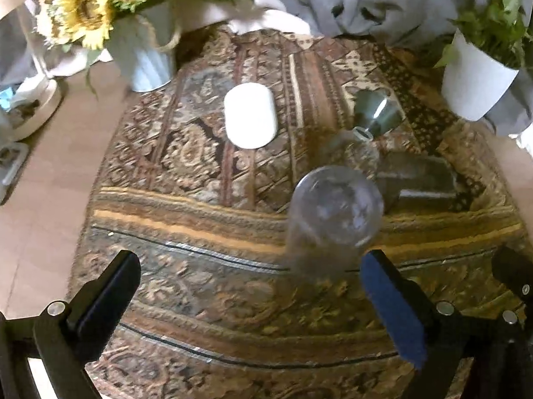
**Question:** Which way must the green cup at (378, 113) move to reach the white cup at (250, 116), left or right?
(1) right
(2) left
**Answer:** 2

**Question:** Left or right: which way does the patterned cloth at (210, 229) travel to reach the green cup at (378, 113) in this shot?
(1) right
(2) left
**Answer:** 1

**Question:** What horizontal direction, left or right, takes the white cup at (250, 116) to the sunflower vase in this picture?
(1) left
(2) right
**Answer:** 1

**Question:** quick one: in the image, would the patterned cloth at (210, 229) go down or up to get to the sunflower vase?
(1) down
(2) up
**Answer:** 2

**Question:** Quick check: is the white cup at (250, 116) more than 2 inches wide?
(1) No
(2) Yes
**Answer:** 2

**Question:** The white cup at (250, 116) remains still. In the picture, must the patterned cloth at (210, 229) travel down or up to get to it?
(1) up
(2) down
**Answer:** 1

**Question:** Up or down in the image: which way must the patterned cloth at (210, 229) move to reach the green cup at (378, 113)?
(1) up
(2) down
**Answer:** 1

